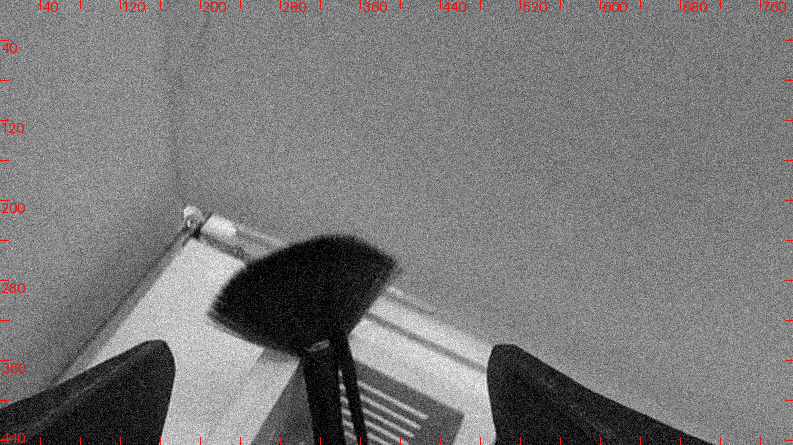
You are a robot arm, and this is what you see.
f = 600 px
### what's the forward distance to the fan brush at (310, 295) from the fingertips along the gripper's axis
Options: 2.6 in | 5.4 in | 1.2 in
2.6 in

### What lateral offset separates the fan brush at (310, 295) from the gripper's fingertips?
left by 0.5 in

